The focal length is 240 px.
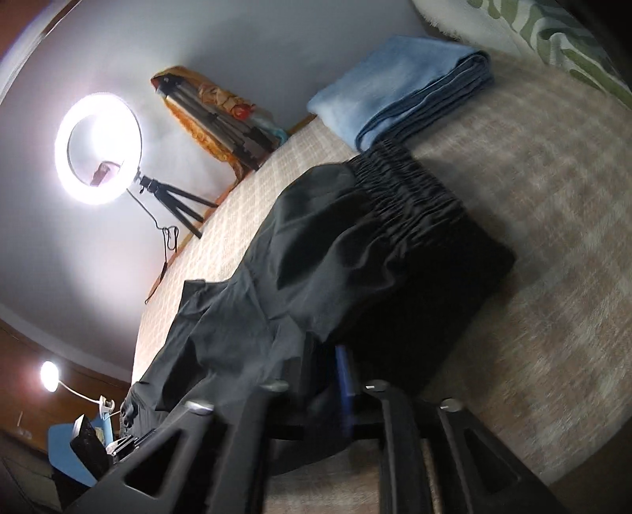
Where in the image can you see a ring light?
[97, 148]

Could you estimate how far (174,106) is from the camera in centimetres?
34.0

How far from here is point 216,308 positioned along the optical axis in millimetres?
260

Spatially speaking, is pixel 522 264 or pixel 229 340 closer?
pixel 522 264

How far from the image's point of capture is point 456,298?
12.9 cm

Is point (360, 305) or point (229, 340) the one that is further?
point (229, 340)

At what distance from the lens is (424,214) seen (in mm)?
124

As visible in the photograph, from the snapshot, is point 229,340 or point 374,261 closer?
point 374,261

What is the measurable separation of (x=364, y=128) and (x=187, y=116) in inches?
14.99

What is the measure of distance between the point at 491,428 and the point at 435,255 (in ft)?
0.349

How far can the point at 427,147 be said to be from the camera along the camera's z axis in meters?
0.208

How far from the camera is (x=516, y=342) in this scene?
104mm

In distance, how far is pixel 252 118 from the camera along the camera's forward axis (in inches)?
16.29

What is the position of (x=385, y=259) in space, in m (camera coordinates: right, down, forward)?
(0.035, -0.008, 0.125)

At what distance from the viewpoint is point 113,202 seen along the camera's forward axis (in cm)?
48.4

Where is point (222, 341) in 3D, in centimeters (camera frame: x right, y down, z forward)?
(-10.5, 7.4, 24.8)

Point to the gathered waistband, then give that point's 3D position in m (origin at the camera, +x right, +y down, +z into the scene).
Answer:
(407, 190), at (0.056, -0.053, 0.140)

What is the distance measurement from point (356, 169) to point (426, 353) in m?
0.147

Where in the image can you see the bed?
[533, 198]

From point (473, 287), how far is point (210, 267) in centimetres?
39.7
